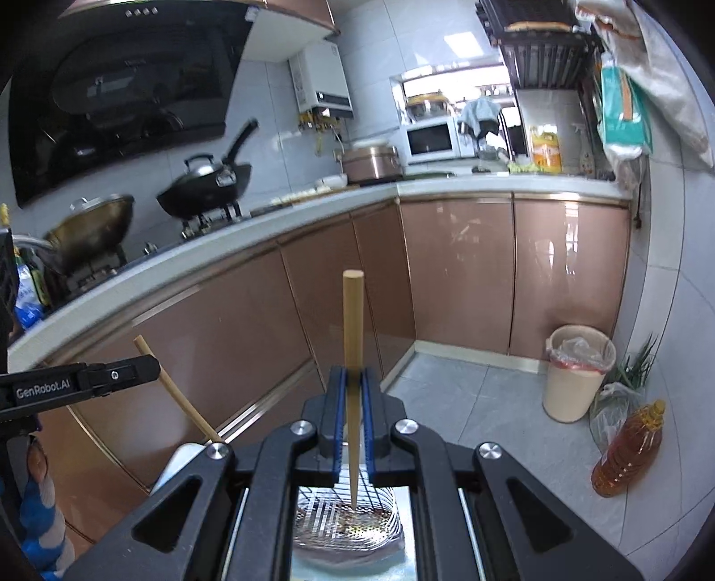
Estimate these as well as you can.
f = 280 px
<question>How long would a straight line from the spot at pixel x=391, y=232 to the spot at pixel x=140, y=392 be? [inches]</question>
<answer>Approximately 36.2 inches</answer>
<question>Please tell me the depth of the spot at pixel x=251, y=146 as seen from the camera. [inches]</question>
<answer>Approximately 41.7 inches</answer>
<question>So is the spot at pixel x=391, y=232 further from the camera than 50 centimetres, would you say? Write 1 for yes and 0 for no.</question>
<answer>1</answer>
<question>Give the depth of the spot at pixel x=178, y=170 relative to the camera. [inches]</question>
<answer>Approximately 32.0 inches</answer>
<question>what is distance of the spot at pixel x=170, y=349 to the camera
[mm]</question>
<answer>Approximately 419 millimetres</answer>
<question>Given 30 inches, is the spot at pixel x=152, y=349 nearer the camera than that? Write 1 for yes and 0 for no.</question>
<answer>1</answer>
